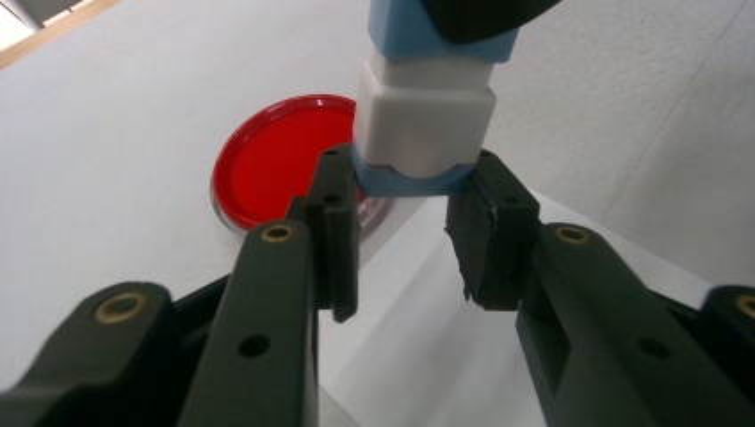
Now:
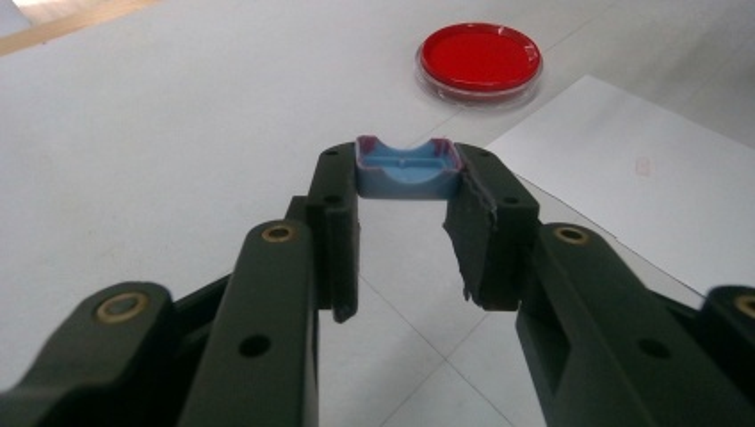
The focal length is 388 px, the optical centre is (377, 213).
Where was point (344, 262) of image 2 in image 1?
on the gripper
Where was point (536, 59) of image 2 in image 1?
hidden
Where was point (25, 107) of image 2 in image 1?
out of view
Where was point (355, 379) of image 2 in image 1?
out of view
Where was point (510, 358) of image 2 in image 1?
out of view
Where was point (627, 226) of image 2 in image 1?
out of view
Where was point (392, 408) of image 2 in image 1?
out of view
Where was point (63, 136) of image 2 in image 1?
out of view
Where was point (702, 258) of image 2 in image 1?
out of view
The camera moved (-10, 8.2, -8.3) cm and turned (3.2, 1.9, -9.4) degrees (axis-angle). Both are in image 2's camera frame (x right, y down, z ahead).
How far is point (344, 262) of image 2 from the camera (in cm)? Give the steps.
Same point in image 1: it moves with the camera, so can't triangulate
Estimated depth ≈ 7.7 cm
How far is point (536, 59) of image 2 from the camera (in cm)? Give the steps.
Same point in image 1: hidden, so can't triangulate
Estimated depth ≈ 24.0 cm
